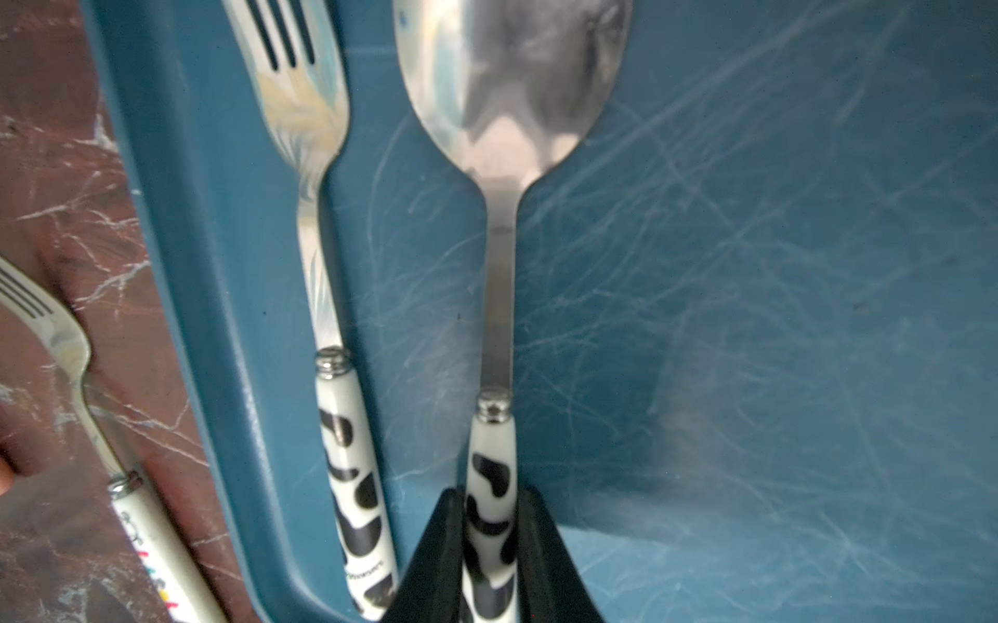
Question: fingers to the spoon at (511, 68) how far
In centimetres, please.
Answer: 9.6 cm

